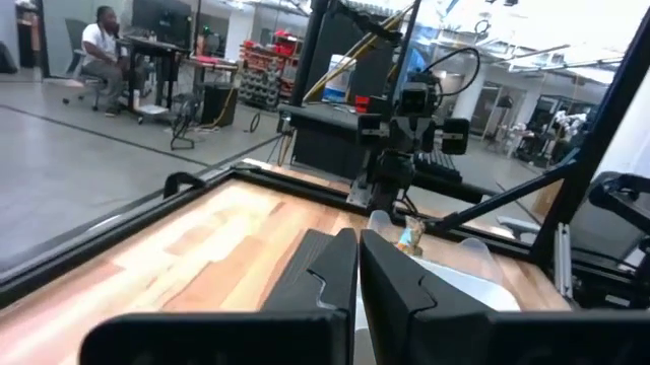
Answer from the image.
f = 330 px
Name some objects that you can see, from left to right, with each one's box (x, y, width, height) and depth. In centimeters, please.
office chair: [62, 18, 44, 94]; 343.8 cm
black desk: [118, 36, 71, 77]; 324.5 cm
black computer monitor: [132, 0, 60, 49]; 335.3 cm
white plastic tray: [353, 258, 167, 107]; 47.5 cm

